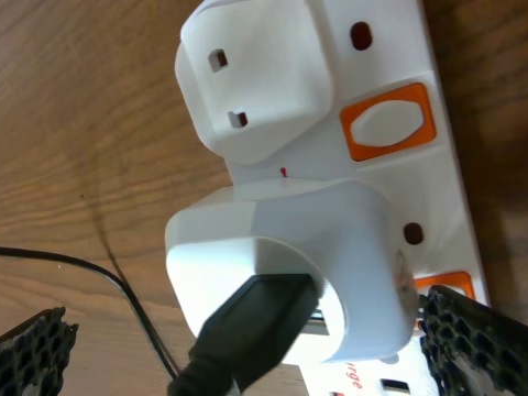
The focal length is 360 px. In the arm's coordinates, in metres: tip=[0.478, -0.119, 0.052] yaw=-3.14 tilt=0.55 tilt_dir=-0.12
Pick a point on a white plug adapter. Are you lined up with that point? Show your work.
White plug adapter: at (253, 75)
Going straight down, the gripper lands at: (310, 235)
Error right in the image ≈ -0.012 m
Error up in the image ≈ 0.063 m
Image right, in the arm's axes = (cos(yaw), sin(yaw)) = (cos(-3.14), sin(-3.14)) = (-1.000, -0.002)
Image up, in the arm's axes = (-sin(yaw), cos(yaw)) = (0.002, -1.000)
Move = error right × image right + error up × image up = -0.012 × (-1.000, -0.002) + 0.063 × (0.002, -1.000) = (0.012, -0.063) m
Target = tip + move = (0.478, -0.119) + (0.012, -0.063) = (0.490, -0.182) m
Length of the move = √(0.012² + (-0.063)²) = 0.064 m
Lined up (within 0.02 m)? 0.064 ≥ 0.02, so no
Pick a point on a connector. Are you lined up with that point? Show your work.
Connector: at (251, 330)
Going straight down, the gripper lands at: (310, 235)
Error right in the image ≈ 0.016 m (measured parallel to the ground, though from here the point appears left of the landing spot)
Error up in the image ≈ 0.021 m (measured parallel to the ground, though from here the point appears below the landing spot)
Image right, in the arm's axes = (cos(yaw), sin(yaw)) = (cos(-3.14), sin(-3.14)) = (-1.000, -0.002)
Image up, in the arm's axes = (-sin(yaw), cos(yaw)) = (0.002, -1.000)
Move = error right × image right + error up × image up = 0.016 × (-1.000, -0.002) + 0.021 × (0.002, -1.000) = (-0.016, -0.021) m
Target = tip + move = (0.478, -0.119) + (-0.016, -0.021) = (0.462, -0.140) m
Length of the move = √((-0.016)² + (-0.021)²) = 0.026 m
Lined up (within 0.02 m)? 0.026 ≥ 0.02, so no
